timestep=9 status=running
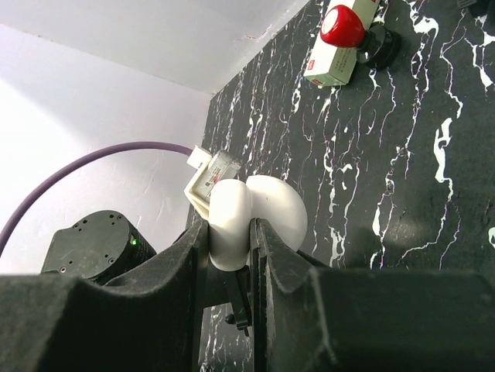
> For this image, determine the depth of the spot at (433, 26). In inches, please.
10.7 inches
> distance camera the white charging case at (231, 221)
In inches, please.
5.2 inches
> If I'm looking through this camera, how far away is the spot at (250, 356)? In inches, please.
17.3 inches
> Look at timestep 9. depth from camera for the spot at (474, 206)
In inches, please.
8.3 inches
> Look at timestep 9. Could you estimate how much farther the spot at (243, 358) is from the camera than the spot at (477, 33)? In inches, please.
8.8 inches
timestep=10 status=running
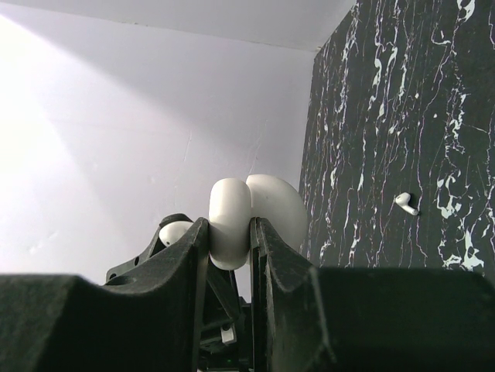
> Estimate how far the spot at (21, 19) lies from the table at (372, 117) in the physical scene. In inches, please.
37.1 inches
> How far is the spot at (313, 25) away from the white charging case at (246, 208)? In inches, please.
29.1 inches
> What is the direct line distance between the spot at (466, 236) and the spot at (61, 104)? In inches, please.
37.0 inches
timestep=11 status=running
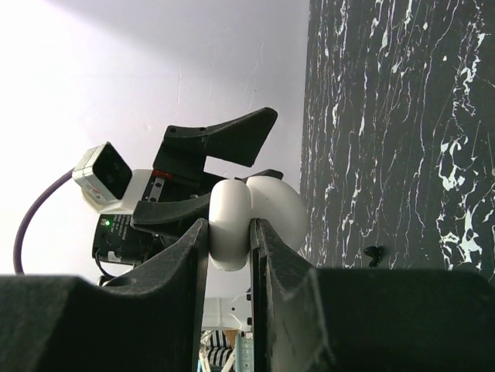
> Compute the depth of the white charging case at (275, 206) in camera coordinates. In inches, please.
5.8 inches
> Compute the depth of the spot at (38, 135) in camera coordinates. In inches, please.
31.5 inches
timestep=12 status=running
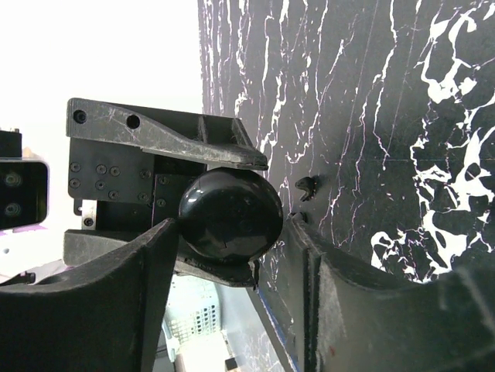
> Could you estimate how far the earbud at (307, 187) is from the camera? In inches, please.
11.3 inches
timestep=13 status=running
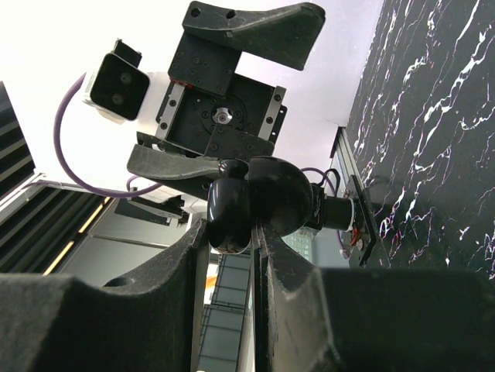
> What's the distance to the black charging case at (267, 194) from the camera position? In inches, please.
5.2 inches
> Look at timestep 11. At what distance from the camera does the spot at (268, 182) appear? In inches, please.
6.2 inches
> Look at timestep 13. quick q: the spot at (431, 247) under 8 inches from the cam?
No
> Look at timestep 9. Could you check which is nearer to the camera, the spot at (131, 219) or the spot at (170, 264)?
The spot at (170, 264)
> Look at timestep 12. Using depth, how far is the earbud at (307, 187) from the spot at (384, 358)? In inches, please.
9.0 inches
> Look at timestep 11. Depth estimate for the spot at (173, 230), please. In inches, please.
9.6 inches
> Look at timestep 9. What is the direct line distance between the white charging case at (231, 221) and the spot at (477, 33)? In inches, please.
9.9 inches
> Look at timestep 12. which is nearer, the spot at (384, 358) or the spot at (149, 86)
The spot at (384, 358)
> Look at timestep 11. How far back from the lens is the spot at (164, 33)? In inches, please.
29.3 inches
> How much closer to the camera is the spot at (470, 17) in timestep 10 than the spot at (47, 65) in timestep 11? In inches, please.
18.4 inches
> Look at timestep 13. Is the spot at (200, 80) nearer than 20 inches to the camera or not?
Yes
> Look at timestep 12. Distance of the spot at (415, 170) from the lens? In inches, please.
7.1 inches
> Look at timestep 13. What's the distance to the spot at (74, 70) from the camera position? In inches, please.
30.7 inches
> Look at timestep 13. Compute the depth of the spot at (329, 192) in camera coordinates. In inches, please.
31.7 inches
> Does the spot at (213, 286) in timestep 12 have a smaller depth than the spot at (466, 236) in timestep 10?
No
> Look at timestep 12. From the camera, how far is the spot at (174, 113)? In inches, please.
7.5 inches
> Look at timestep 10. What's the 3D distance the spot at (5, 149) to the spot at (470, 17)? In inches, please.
40.2 inches
